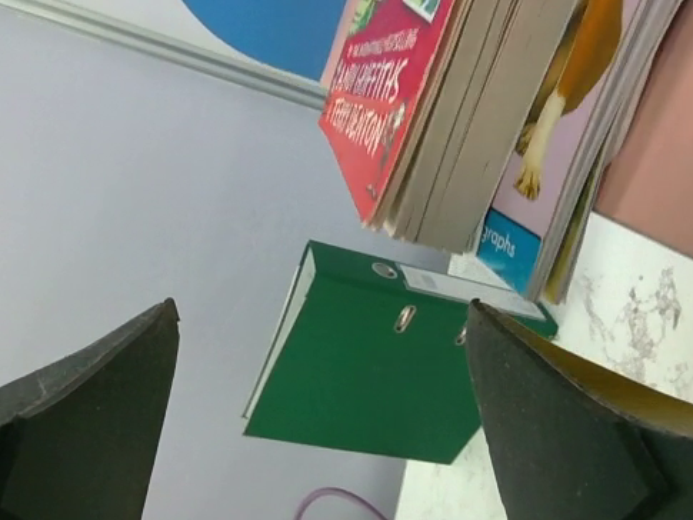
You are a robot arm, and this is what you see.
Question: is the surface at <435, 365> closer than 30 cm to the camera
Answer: No

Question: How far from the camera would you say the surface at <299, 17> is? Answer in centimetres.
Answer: 33.2 cm.

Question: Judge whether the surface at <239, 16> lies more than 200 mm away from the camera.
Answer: Yes

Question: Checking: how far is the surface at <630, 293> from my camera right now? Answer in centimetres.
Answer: It's about 59.9 cm away.

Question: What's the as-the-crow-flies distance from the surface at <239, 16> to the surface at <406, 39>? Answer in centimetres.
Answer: ~20.7 cm

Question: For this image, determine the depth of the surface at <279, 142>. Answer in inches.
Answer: Roughly 35.9 in.

